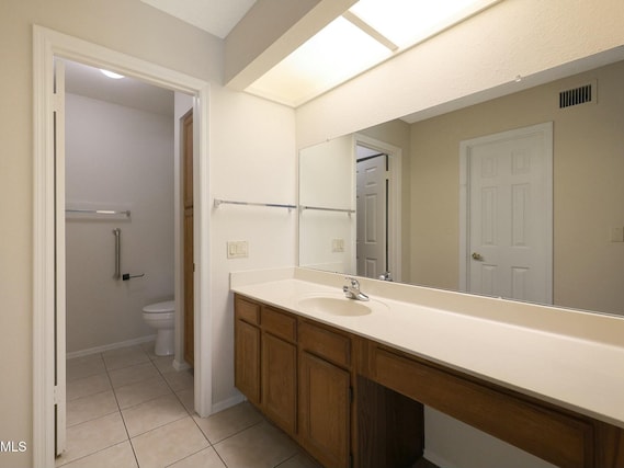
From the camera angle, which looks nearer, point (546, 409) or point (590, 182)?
point (546, 409)

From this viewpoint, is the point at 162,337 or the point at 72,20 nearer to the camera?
the point at 72,20

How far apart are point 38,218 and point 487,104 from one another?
2.13 m

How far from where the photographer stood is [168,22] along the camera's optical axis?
1.62 meters

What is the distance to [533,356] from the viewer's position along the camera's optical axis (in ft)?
2.93

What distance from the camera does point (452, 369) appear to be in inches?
35.0

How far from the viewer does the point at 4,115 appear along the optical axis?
1.16 metres

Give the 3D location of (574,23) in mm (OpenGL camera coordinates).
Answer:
(945, 764, -1059)

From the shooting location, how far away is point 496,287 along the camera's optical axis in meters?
1.25

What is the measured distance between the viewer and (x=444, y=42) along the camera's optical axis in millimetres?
1401

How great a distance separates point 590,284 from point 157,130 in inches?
145

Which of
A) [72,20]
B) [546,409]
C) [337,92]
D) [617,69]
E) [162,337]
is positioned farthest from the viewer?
[162,337]

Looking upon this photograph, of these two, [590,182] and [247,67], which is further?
[247,67]

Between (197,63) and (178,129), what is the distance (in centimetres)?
84

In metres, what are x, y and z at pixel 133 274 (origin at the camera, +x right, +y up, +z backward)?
(-1.96, -0.44, -2.93)

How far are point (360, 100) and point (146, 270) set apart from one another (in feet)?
9.17

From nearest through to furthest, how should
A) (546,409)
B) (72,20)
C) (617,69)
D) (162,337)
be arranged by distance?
1. (546,409)
2. (617,69)
3. (72,20)
4. (162,337)

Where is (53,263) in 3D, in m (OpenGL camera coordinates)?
(-1.25, -0.14, -1.27)

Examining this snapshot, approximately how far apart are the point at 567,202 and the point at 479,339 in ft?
2.02

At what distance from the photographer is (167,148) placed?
124 inches

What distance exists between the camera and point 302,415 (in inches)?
54.2

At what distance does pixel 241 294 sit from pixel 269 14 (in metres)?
1.60

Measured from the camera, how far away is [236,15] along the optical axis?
1.65 meters
